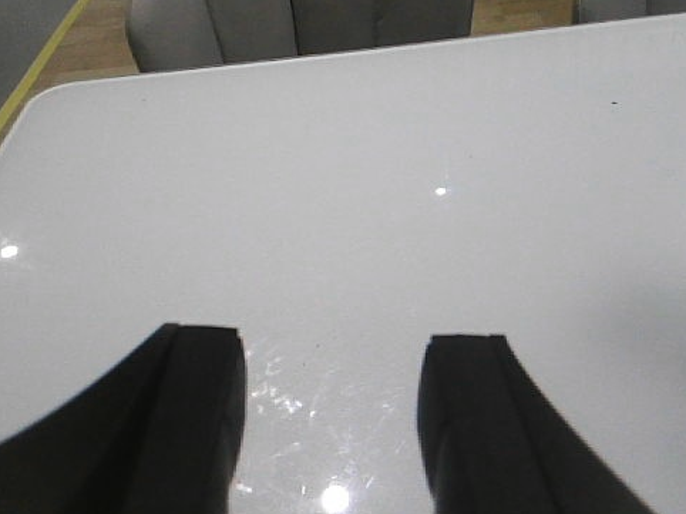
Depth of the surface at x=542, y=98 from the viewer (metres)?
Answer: 0.693 metres.
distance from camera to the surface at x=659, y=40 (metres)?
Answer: 0.758 metres.
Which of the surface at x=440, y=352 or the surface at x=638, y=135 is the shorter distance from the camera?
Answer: The surface at x=440, y=352.
